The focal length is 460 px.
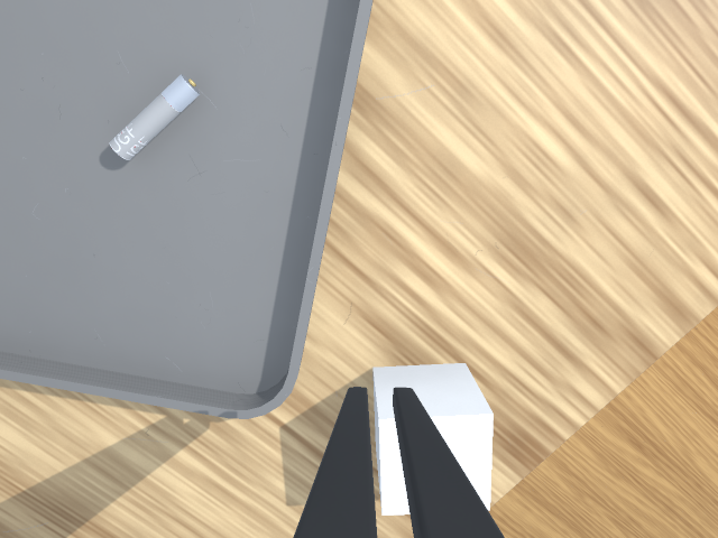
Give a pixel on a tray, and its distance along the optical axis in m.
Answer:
(182, 216), 0.217 m

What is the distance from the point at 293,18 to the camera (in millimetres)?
198

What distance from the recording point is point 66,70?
20.1 cm

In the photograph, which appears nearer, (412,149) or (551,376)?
(412,149)

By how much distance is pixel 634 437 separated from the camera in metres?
1.247

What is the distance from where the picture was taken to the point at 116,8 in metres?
0.195

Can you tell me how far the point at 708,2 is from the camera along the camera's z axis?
0.664ft

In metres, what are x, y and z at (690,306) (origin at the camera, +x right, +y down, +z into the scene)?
(0.170, 0.019, 0.237)

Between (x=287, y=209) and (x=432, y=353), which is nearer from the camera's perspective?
(x=287, y=209)

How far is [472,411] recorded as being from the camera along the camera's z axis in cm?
19.7

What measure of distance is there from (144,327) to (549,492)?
4.478 ft

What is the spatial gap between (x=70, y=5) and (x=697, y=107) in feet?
0.918

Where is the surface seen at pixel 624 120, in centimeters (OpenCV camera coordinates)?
(12.3, -6.9, 21.4)

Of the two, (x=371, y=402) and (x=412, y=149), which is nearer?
(x=412, y=149)

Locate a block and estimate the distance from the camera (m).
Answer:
(451,417), 0.195 m

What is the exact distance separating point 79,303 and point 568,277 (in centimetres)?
24.2

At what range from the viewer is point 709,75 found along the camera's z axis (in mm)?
210

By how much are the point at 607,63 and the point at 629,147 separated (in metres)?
0.040

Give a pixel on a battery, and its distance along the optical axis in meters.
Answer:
[155,118], 0.196 meters

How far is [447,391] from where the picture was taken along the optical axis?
0.702 feet
